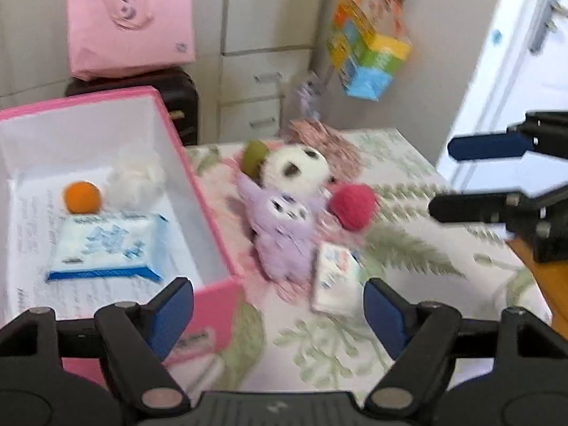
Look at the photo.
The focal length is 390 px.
(1) Which way along the image's horizontal axis does the pink box at (38,148) need to go to meet the white panda plush at (297,171)? Reply with left or right.
Solution: right
(2) Robot gripper fingers open to 100 mm: is the white panda plush at (297,171) too wide to fit between them?
Solution: Nope
(3) Which side of the image would the purple plush doll at (283,221) move toward on its way to the pink box at (38,148), the left or the right?
Solution: left
